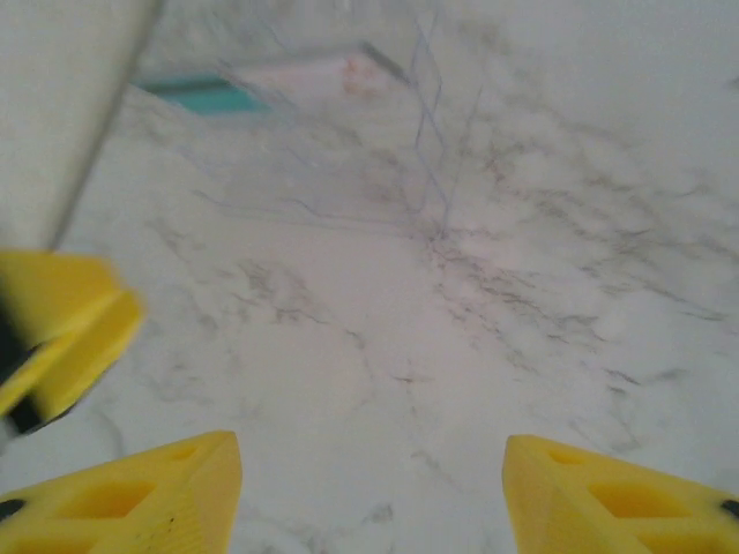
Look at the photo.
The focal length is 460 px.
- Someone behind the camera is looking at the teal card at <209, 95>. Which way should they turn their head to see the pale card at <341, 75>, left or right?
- right
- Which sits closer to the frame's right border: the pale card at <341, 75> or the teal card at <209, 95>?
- the pale card
